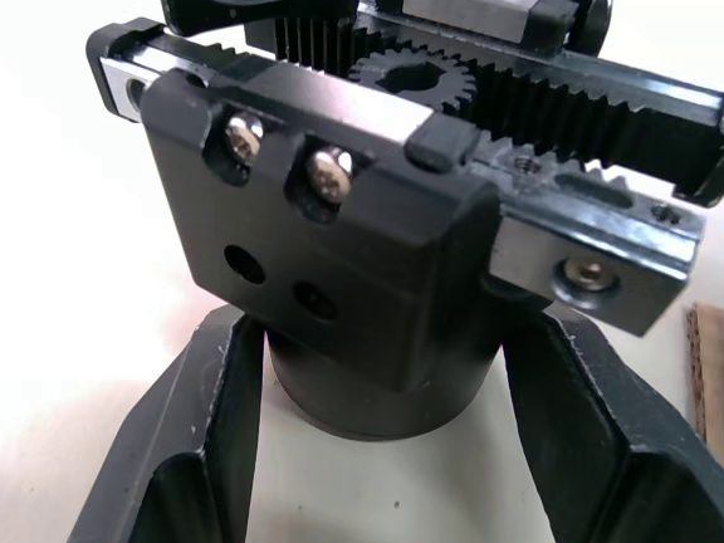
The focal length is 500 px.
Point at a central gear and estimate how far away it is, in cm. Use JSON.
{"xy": [422, 77], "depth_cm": 6.8}
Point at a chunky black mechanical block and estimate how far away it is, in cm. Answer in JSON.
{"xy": [352, 221], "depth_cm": 5.3}
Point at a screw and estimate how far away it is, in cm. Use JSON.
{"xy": [331, 166], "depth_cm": 5.4}
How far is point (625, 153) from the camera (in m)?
0.065
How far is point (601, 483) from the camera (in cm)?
6.1
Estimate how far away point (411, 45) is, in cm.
7.0
